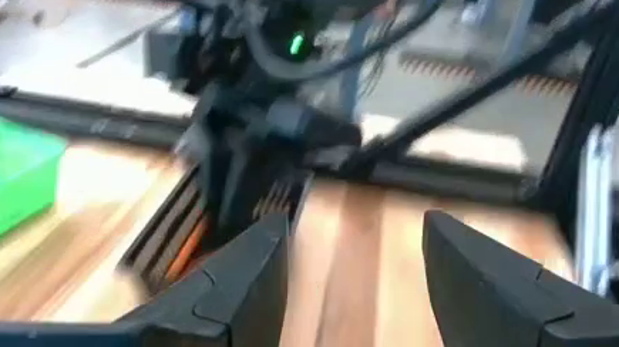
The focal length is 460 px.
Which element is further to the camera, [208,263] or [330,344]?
[330,344]

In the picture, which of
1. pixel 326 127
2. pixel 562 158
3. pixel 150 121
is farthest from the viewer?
pixel 150 121

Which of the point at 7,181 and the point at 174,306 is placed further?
the point at 7,181

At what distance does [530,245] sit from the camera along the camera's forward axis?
46.2 centimetres

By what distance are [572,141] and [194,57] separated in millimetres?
374

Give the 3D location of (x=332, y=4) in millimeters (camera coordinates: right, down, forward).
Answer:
(13, -95, 256)

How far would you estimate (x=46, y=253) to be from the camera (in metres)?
0.399

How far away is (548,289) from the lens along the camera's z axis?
2.65 inches

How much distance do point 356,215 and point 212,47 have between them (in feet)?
0.813

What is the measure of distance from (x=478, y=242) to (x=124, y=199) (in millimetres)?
443

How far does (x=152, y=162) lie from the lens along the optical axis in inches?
20.96

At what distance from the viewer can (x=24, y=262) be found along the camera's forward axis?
1.276 feet

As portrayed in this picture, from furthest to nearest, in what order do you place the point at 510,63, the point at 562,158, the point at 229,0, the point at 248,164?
the point at 562,158, the point at 510,63, the point at 248,164, the point at 229,0

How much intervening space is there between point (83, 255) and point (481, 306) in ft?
1.302

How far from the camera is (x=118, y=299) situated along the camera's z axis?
1.200 feet

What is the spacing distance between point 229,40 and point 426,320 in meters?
0.262

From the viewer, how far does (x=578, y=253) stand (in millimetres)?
436

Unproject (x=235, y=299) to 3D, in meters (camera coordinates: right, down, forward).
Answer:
(-0.010, 0.017, 0.064)

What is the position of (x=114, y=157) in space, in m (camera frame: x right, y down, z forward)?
(-0.225, -0.019, 0.534)

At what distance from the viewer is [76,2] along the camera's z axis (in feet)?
13.241

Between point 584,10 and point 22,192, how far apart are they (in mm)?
520

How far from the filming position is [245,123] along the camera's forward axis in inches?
12.85
